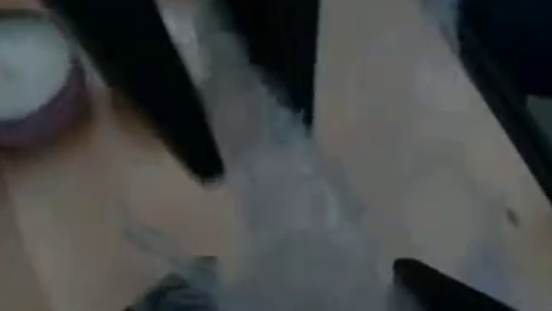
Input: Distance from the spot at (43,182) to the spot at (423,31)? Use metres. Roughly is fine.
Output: 0.23m.
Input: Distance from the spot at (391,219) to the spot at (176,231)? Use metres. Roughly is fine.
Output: 0.11m.
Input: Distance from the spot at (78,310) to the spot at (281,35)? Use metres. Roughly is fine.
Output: 0.20m.
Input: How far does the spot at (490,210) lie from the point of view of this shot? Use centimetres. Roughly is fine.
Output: 31cm.
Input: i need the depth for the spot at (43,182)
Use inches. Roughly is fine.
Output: 11in.
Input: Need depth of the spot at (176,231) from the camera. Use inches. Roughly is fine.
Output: 11in.
